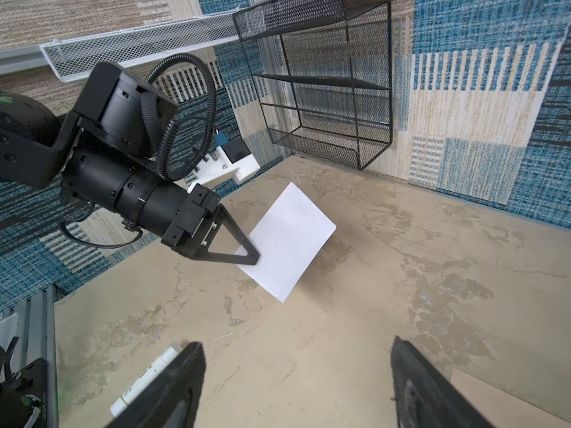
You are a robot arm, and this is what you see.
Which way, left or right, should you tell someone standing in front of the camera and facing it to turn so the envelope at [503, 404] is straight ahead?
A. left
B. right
A. left
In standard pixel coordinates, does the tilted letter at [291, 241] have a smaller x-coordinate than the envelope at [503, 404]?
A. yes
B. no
A. yes
